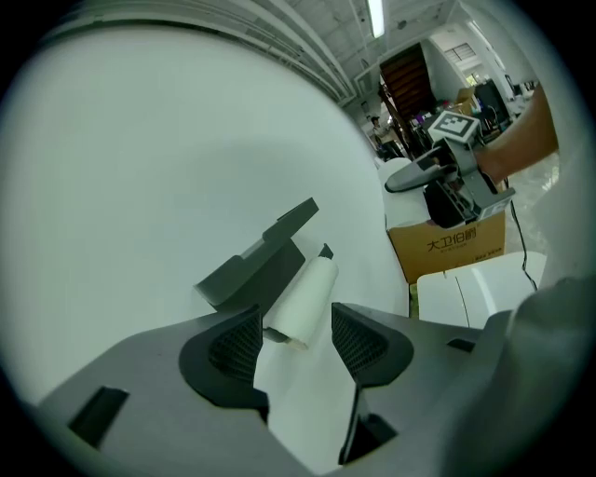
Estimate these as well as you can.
Relative to the camera, the spot at 204,160 sits at a depth of 18.8 centimetres.
Relative to the camera, the spot at 183,233 sits at a depth of 14.8 centimetres.
Relative to the camera, the spot at 308,181 sits at a depth of 37.2 centimetres.
Relative to the camera, the spot at 300,160 sits at a depth of 37.6 centimetres.
Relative to the camera, the spot at 260,180 sits at a depth of 25.7 centimetres.
Relative to the camera, the spot at 225,115 sits at a depth of 23.8 centimetres.
The distance between the lens and the spot at 203,193 is 17.7 centimetres.
The spot at 203,193 and the spot at 225,115 are 22.0 centimetres apart.
